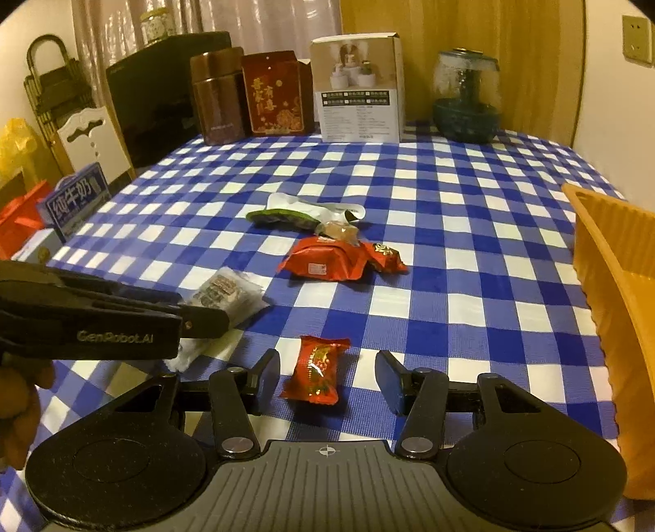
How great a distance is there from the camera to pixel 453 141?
446mm

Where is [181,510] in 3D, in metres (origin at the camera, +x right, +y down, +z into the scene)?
(-0.024, 0.038, 0.037)

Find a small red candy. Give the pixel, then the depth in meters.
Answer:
(317, 368), 0.153 meters

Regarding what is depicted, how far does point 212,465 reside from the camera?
0.051 m

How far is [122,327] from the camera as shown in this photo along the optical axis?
9.4 centimetres

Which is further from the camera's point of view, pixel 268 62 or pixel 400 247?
pixel 268 62

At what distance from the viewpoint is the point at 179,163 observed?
48.6 cm

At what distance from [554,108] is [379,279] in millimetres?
595

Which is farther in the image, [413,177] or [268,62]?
[268,62]

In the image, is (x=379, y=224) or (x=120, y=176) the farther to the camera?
(x=120, y=176)

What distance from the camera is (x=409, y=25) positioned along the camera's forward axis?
40.0cm

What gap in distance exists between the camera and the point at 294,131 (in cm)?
51.0

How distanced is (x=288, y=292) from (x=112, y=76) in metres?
0.952

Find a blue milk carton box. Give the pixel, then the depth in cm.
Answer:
[78, 201], 64.1 cm

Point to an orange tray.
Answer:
(606, 254)

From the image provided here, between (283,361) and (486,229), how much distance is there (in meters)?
0.221

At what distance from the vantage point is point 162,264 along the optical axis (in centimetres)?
27.0

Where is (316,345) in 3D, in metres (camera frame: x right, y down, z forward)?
(-0.005, 0.034, 0.164)

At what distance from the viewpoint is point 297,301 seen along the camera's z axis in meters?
0.222

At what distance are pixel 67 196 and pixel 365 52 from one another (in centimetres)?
81.5
